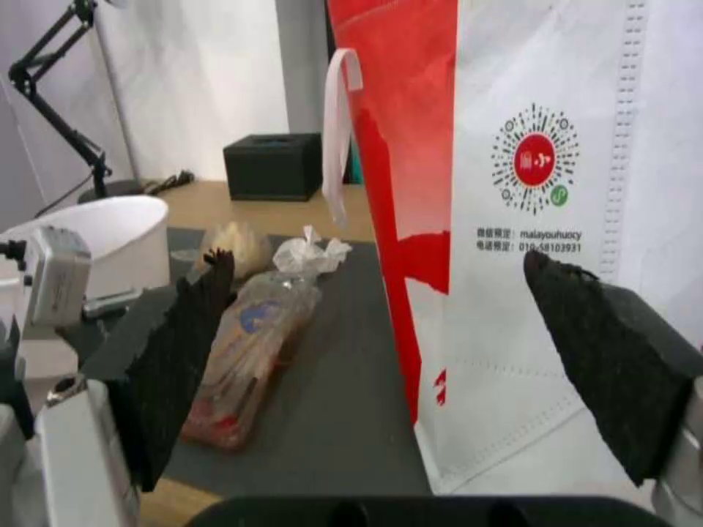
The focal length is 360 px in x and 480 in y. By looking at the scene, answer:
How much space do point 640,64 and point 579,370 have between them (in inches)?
5.84

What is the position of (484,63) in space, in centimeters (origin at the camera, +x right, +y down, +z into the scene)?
(7.0, -8.0, 19.0)

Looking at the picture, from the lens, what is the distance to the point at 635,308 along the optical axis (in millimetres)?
85

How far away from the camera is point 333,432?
32.6 centimetres

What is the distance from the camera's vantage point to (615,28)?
0.175 meters

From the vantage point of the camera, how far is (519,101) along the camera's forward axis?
0.628ft

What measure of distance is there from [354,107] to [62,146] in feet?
4.170

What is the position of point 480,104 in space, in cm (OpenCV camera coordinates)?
(7.0, -6.6, 19.6)

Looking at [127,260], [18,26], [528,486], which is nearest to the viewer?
[528,486]

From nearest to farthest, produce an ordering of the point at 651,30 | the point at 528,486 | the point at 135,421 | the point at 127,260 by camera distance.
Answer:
the point at 135,421, the point at 651,30, the point at 528,486, the point at 127,260

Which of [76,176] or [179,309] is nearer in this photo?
[179,309]

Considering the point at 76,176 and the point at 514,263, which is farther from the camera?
the point at 76,176

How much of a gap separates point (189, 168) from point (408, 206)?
0.970 m

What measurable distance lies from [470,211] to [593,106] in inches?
2.86

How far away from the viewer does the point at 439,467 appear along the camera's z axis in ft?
0.880

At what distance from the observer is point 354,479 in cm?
29.2

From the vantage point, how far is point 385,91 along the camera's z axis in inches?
9.22

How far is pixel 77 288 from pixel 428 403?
9.68 inches

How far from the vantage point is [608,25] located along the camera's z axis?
0.175m

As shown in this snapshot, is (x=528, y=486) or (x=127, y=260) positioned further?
(x=127, y=260)

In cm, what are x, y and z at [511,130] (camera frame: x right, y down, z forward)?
(8.7, -5.5, 19.5)

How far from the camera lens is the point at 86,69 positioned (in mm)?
986

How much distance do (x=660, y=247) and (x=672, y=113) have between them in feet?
0.172
